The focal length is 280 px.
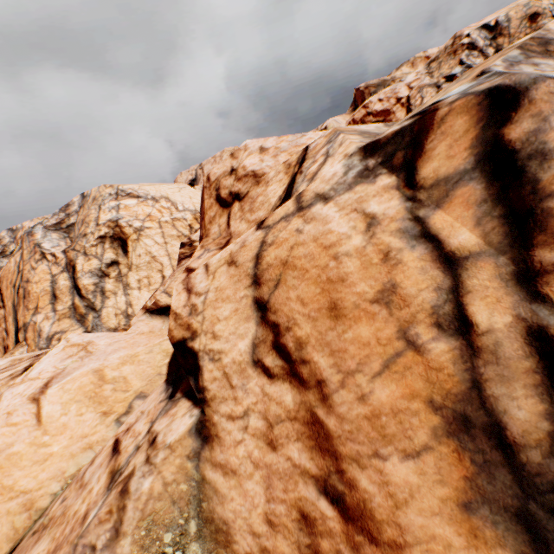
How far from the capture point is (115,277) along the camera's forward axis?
61.7 ft

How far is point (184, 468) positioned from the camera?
4.34 metres

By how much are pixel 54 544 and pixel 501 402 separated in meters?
6.38

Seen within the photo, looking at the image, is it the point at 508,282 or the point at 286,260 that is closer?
the point at 508,282

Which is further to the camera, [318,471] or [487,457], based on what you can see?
[318,471]

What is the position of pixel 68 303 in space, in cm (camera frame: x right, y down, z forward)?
(-1379, 175, 1834)

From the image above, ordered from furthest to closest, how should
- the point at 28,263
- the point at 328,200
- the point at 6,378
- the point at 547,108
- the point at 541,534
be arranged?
the point at 28,263 > the point at 6,378 > the point at 328,200 > the point at 547,108 > the point at 541,534

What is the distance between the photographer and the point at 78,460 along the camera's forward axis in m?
6.28

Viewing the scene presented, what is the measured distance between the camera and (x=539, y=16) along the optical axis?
3212 centimetres

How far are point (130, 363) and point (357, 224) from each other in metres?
7.33

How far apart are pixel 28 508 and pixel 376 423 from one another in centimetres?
736

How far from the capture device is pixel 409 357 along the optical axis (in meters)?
3.12

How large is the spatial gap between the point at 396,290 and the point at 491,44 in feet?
164

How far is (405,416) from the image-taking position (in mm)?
3053

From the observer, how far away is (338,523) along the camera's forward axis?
11.0ft

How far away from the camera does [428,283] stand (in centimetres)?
319

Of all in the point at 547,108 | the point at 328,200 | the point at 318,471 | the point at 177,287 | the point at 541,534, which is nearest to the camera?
the point at 541,534

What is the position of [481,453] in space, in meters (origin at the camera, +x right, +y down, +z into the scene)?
(1.93, 1.66, 2.61)

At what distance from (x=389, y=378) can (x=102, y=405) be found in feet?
23.9

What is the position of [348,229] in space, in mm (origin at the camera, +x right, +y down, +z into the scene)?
(1037, -685, 4023)

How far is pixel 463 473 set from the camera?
8.77 ft

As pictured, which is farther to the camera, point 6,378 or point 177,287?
point 6,378

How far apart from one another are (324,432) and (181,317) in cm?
338
